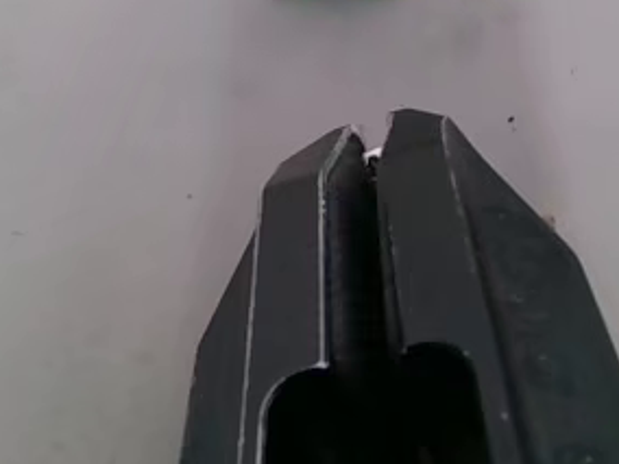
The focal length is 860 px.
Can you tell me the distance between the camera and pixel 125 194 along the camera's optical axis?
11.7 centimetres

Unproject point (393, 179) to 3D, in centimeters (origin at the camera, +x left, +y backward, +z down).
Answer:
(-0.8, -8.6, -0.5)

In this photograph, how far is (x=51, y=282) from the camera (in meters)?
0.115

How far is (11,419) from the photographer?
110 millimetres

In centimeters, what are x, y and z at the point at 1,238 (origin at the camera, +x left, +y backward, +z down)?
(4.4, -12.3, 0.1)

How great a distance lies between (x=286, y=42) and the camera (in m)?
0.126

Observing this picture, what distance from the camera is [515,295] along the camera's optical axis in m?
0.066

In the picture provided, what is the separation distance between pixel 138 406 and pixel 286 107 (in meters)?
0.044

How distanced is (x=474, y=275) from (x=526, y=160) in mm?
50

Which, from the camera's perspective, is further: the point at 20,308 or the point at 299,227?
the point at 20,308

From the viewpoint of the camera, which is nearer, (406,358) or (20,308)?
(406,358)

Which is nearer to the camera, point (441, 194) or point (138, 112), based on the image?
point (441, 194)

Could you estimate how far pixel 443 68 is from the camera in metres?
0.122

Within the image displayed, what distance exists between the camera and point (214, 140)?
0.117 metres

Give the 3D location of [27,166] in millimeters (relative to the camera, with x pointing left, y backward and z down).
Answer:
(42, -127, -10)

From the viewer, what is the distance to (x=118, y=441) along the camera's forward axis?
10.7 centimetres

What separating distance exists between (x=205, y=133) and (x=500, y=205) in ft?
0.173

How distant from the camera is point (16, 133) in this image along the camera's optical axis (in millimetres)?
130
